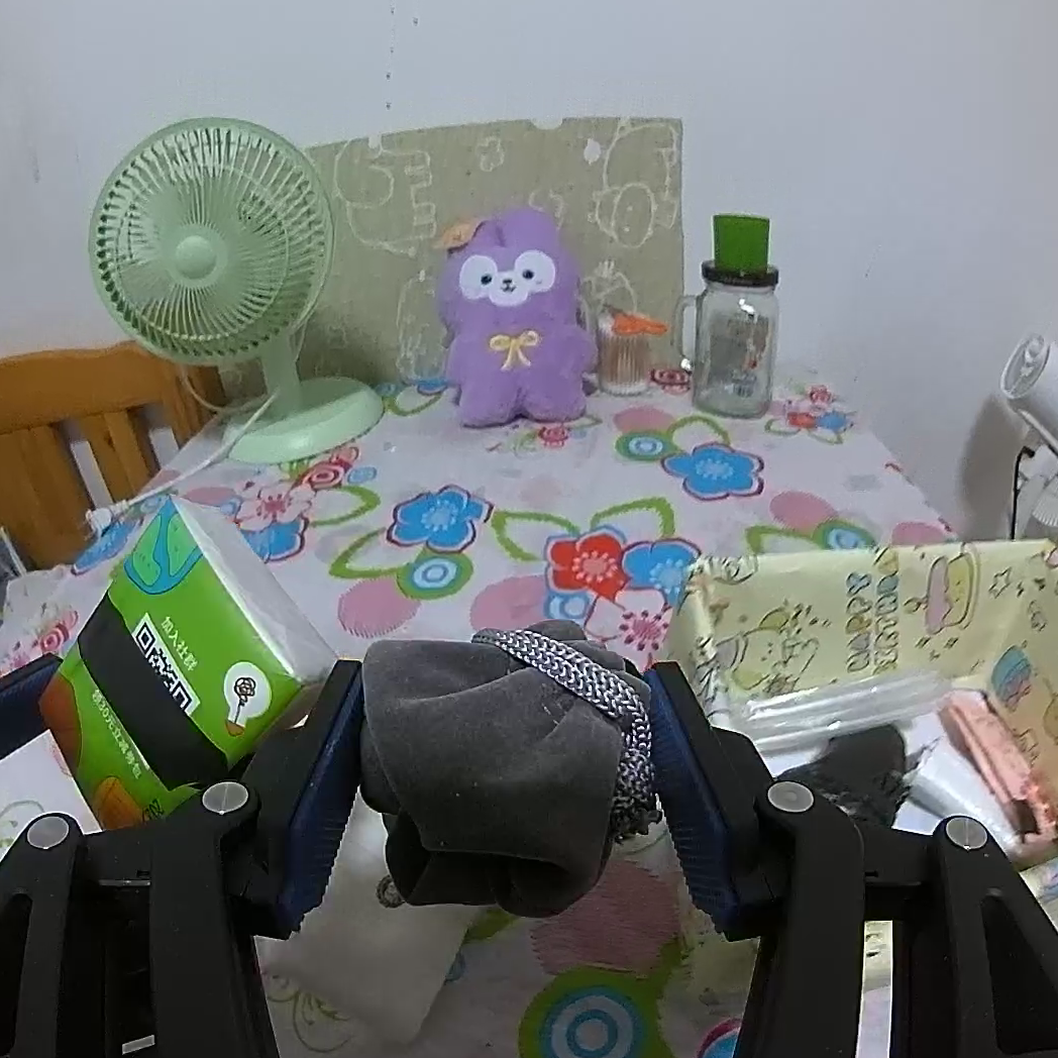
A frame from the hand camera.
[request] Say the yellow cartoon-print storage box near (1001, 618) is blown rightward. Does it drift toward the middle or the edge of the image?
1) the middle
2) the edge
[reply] 2
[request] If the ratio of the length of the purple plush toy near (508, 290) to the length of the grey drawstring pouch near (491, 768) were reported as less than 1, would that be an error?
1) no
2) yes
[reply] 2
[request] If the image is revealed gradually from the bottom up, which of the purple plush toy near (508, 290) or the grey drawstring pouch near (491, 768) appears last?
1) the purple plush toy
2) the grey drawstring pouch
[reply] 1
